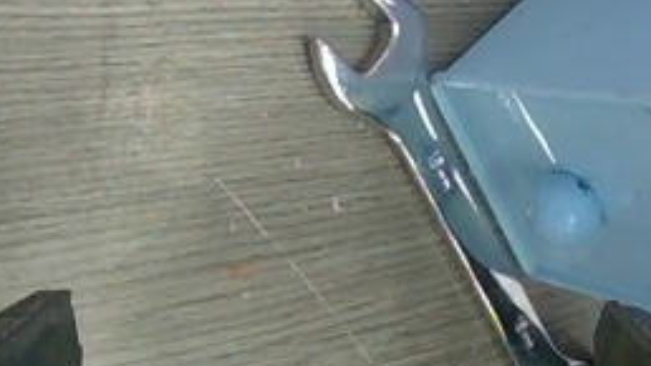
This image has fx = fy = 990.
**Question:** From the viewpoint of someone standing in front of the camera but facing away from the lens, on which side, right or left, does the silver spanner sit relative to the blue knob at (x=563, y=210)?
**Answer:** Left

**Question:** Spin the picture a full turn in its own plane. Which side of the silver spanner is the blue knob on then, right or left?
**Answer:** Right

